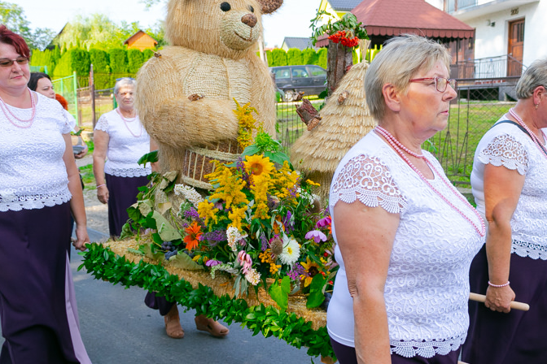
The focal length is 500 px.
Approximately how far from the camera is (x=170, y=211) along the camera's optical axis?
10.6 ft

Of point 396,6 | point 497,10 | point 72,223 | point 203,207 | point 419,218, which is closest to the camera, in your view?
point 419,218

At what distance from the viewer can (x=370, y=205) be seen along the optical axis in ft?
4.66

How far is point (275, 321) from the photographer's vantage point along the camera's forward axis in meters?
2.18

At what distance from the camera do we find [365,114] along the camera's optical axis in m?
3.19

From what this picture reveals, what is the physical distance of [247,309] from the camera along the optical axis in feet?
7.75

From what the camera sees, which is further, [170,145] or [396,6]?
[396,6]

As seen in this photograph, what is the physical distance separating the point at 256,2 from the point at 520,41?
18286mm

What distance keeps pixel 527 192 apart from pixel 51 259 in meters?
2.57

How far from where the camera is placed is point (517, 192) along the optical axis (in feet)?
7.22

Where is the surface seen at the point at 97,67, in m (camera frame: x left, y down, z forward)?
(9.17, -5.95, 26.05)

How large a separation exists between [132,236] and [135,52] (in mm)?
24843

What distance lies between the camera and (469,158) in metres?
8.29

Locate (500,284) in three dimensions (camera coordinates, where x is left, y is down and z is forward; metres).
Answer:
(-1.01, 0.46, 2.23)

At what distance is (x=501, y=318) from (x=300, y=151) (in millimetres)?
1629

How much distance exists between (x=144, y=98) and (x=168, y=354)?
1810 mm

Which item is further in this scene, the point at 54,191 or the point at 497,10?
the point at 497,10

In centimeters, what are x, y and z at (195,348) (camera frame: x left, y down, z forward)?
(57, 122, 368)

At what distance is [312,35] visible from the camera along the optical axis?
12.1ft

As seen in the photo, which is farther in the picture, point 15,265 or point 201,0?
point 201,0

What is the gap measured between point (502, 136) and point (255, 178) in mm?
1166

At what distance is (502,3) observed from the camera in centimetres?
1798

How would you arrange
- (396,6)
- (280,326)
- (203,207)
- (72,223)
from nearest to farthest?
(280,326)
(203,207)
(72,223)
(396,6)
